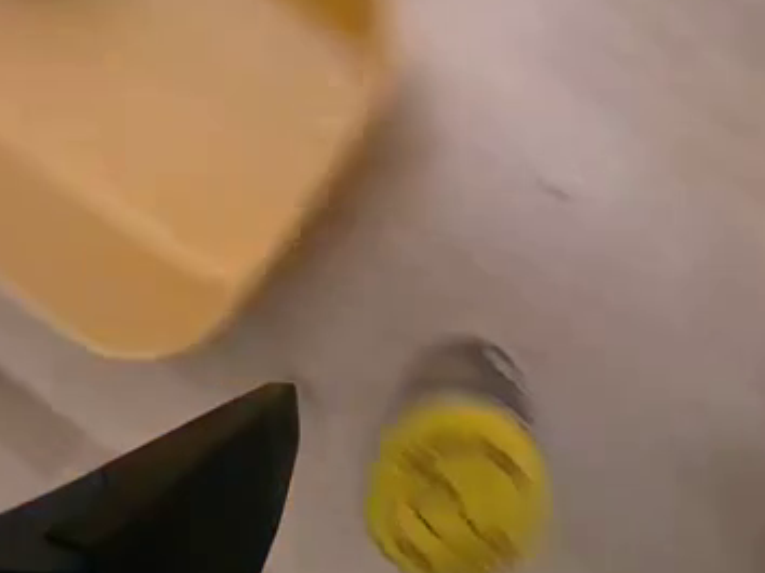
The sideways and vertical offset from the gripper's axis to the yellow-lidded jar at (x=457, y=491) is 1 inch to the left and 2 inches down.
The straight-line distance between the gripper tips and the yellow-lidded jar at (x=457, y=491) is 3 inches.
